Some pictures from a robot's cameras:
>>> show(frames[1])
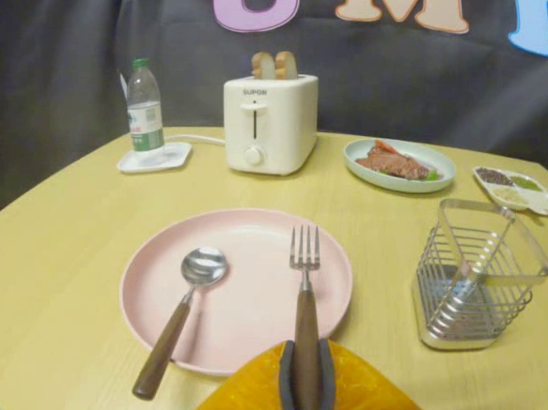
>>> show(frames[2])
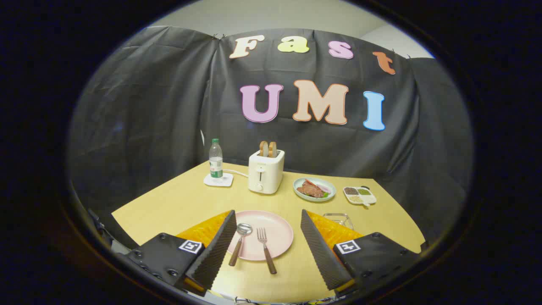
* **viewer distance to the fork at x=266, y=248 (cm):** 28.3
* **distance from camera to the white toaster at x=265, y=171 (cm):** 52.5
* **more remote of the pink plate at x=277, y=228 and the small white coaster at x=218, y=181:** small white coaster
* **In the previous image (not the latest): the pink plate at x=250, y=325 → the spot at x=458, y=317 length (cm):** 16.1
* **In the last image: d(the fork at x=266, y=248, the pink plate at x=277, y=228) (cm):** 9.0
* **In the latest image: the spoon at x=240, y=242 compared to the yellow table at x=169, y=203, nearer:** spoon
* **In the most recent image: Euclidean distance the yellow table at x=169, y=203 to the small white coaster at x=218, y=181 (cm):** 26.2
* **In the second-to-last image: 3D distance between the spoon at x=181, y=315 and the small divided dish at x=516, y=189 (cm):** 59.1
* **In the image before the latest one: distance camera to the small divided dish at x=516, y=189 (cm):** 45.0
